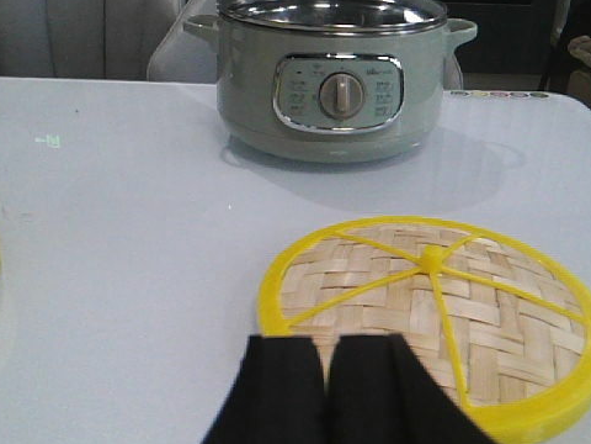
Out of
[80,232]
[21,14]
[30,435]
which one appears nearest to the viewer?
[30,435]

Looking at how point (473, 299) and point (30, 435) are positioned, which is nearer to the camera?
point (30, 435)

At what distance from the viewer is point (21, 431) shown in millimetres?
320

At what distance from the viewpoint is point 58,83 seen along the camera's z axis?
0.843 m

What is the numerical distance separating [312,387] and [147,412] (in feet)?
0.850

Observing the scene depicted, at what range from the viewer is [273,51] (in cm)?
54.7

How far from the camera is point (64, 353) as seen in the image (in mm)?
371

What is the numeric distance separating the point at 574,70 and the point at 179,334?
63.11 inches

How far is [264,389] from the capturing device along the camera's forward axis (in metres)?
0.095

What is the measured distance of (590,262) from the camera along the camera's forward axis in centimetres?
46.9

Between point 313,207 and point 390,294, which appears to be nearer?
point 390,294

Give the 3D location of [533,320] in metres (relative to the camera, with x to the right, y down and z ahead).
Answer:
(0.140, 0.057, 0.353)

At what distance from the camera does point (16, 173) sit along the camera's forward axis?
59.2cm

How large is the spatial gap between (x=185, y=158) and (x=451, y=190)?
27.2 centimetres

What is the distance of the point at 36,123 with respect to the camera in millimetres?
709

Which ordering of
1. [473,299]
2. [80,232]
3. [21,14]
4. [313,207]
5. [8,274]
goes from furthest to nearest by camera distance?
1. [21,14]
2. [313,207]
3. [80,232]
4. [8,274]
5. [473,299]

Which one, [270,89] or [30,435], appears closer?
[30,435]

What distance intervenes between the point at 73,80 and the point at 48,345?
57.2 centimetres

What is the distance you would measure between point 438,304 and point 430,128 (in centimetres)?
30.9

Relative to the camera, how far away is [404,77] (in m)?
0.560

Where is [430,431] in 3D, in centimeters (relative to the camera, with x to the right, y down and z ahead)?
(1.8, 2.8, 8.2)

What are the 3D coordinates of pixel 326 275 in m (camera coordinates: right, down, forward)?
(0.020, 0.035, 0.392)

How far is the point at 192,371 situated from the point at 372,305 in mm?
112
